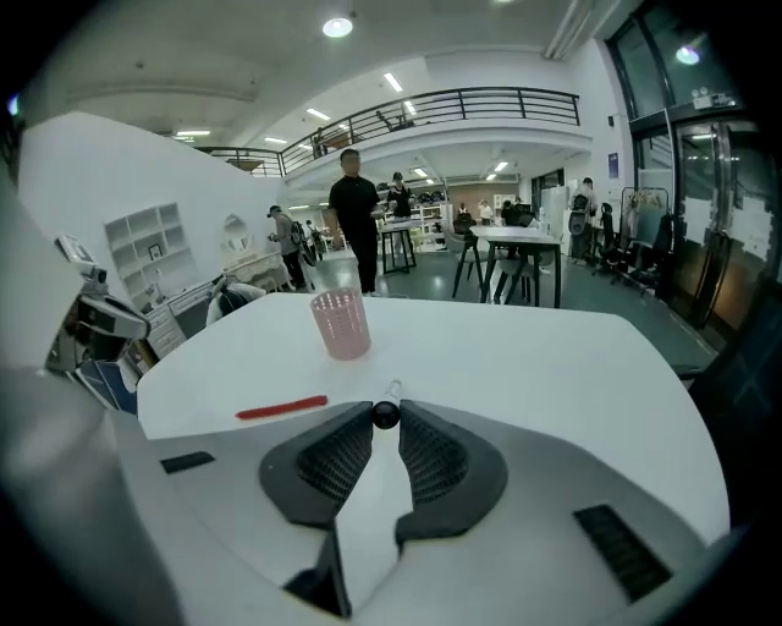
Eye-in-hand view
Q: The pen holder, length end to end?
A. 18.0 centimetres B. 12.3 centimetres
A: B
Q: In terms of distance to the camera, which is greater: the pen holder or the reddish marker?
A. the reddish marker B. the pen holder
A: B
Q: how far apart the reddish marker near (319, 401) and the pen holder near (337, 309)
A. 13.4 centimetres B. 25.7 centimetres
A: A
